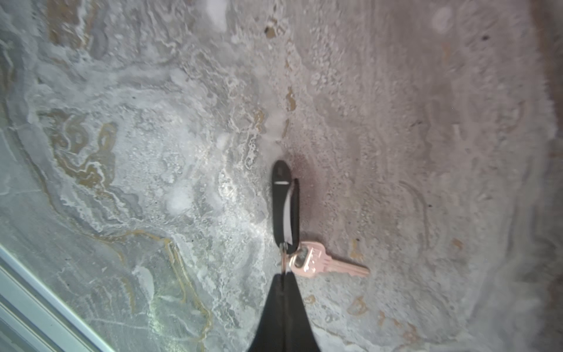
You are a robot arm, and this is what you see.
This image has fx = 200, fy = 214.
The real width of the black fob key at (284, 186) is roughly 16mm.
The object referred to as the black fob key at (284, 186) is roughly 57mm long.
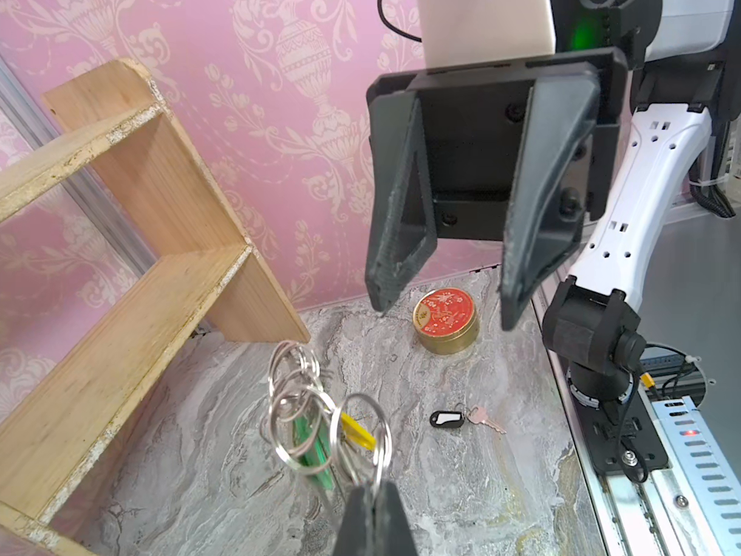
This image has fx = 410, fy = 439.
The real width of the red-lidded tin at (447, 311) is roughly 94mm.
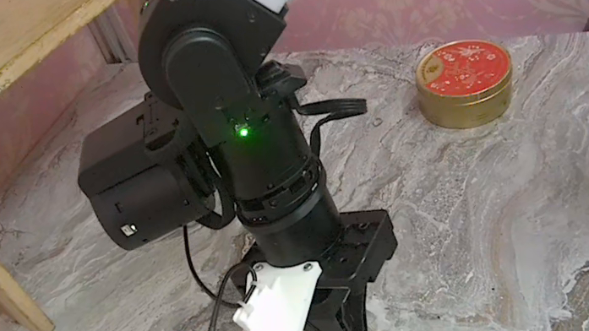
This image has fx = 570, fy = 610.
The real width of the round tin at (464, 73) is roughly 94mm.
